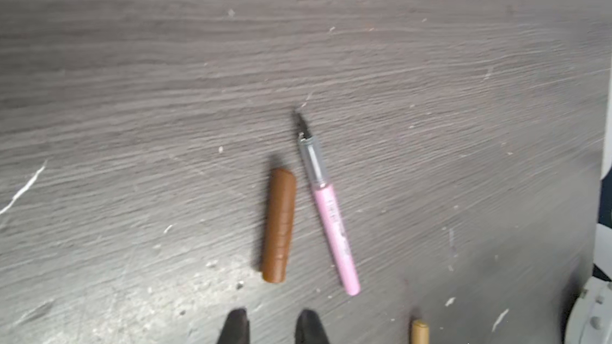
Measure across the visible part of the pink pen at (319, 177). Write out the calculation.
Physical size: about 11.9 cm
Opposite edges: (299, 113), (355, 294)
Apparent size = sqrt((355 - 299)^2 + (294 - 113)^2) = 189 px
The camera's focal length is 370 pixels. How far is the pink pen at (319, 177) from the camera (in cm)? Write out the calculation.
Depth = focal length * physical size / apparent size = 370 * 11.9 / 189 = 23.3 cm
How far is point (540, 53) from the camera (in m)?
0.374
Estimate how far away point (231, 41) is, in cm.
18.2
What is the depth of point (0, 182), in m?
0.135
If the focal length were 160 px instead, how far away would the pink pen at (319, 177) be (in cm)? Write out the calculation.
Depth = focal length * physical size / apparent size = 160 * 11.9 / 189 = 10.1 cm
